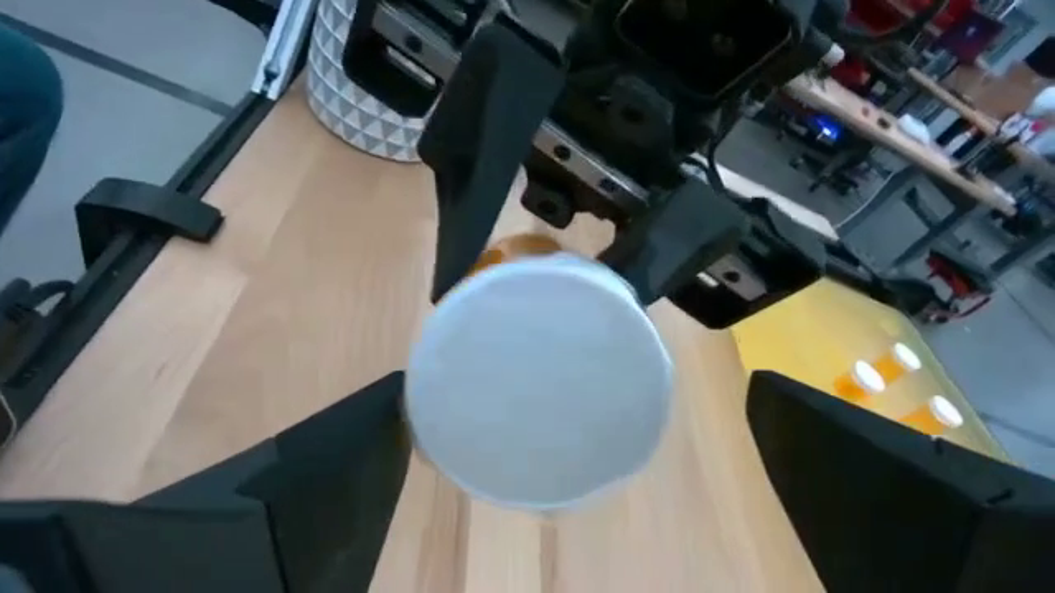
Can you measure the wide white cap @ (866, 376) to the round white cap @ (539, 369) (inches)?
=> Close to 16.1 inches.
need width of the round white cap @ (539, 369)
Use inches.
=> I'd put it at 1.8 inches.
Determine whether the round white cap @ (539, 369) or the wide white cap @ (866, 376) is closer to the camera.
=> The round white cap sits closer.
